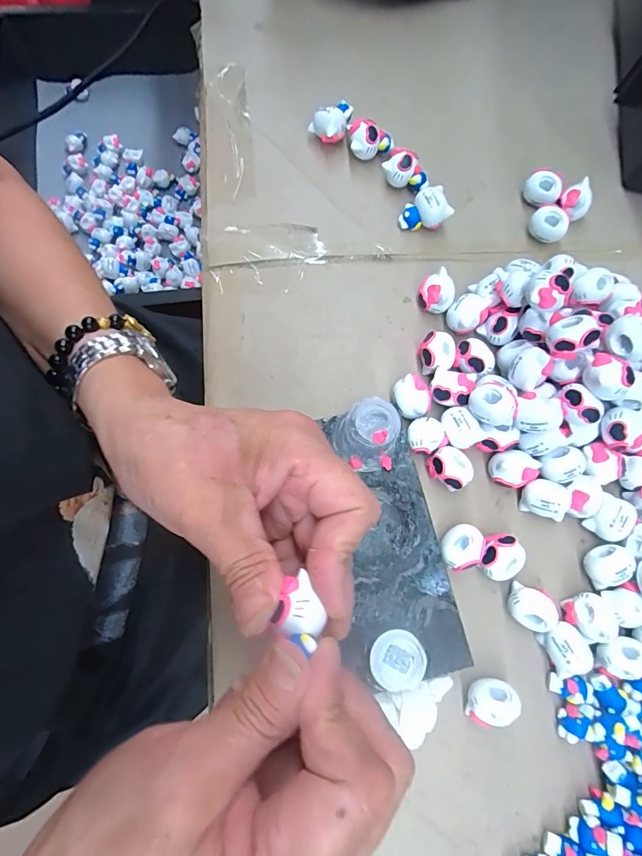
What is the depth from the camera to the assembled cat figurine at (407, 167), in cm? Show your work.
Opposite edges: (383, 171), (425, 172)
Physical size parallel to the image plane: about 3.0 cm
Apparent size = sqrt((425 - 383)^2 + (172 - 171)^2) = 42 px
Focal length: about 420 px
Distance = focal length * physical size / apparent size = 420 * 3.0 / 42 = 30.0 cm
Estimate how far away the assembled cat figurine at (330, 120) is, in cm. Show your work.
Opposite edges: (342, 100), (322, 143)
Physical size parallel to the image plane: about 3.5 cm
Apparent size = sqrt((342 - 322)^2 + (143 - 100)^2) = 47 px
Distance = focal length * physical size / apparent size = 420 * 3.5 / 47 = 31.3 cm
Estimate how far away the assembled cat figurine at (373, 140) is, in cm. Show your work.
Opposite edges: (347, 140), (392, 140)
Physical size parallel to the image plane: about 3.3 cm
Apparent size = 392 - 347 = 45 px
Distance = focal length * physical size / apparent size = 420 * 3.3 / 45 = 30.8 cm
